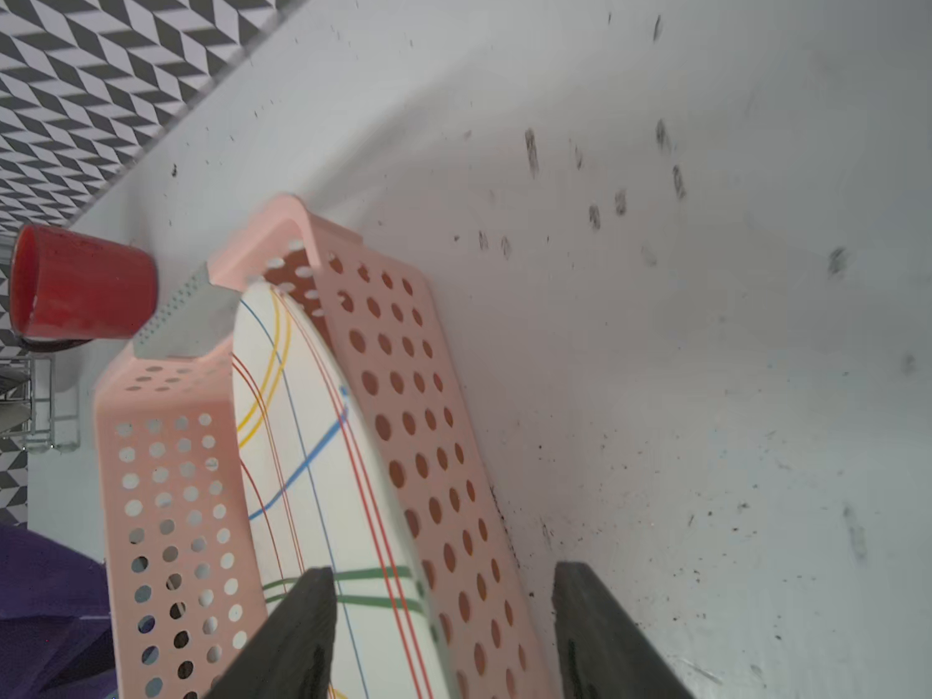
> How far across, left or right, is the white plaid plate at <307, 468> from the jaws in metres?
Around 0.04 m left.
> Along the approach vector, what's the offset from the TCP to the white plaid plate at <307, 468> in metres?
Close to 0.05 m.
